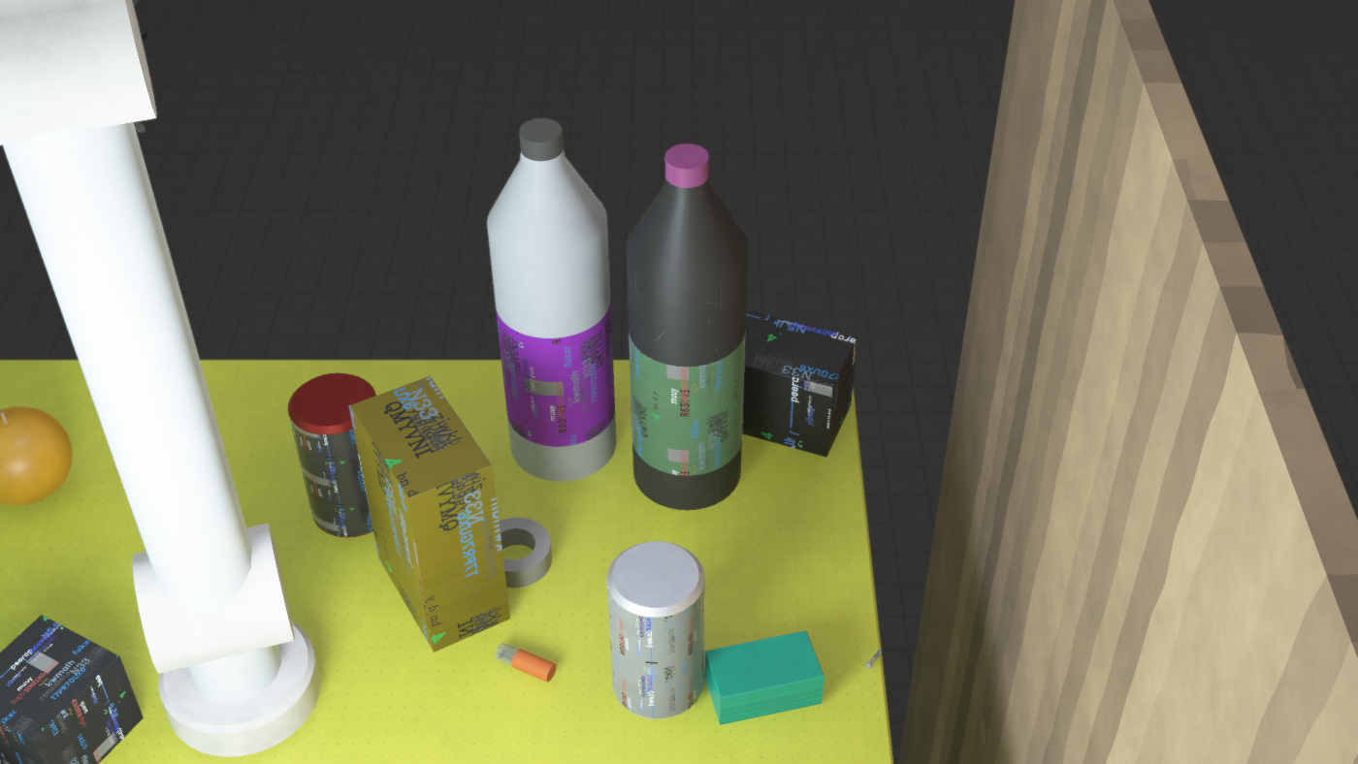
(1) Which would the camera see as farther away: the surface at [174, 239] or the can at [657, 628]?
1) the surface at [174, 239]
2) the can at [657, 628]
Solution: 1) the surface at [174, 239]
(2) What's the length of the vector from the surface at [174, 239] to the plug at [526, 662]?
1) 1.828 m
2) 3.229 m
3) 5.704 m
4) 10.076 m
Solution: 1) 1.828 m
(3) the box at [433, 511] vs the surface at [1338, 646], which is further away
1) the box at [433, 511]
2) the surface at [1338, 646]
Solution: 1) the box at [433, 511]
(4) Say the depth of the plug at [526, 662].
1) 2.322 m
2) 1.183 m
3) 4.558 m
Solution: 2) 1.183 m
(5) Now find how far the surface at [1338, 646] is from the can at [657, 628].
1) 0.250 m
2) 0.548 m
Solution: 2) 0.548 m
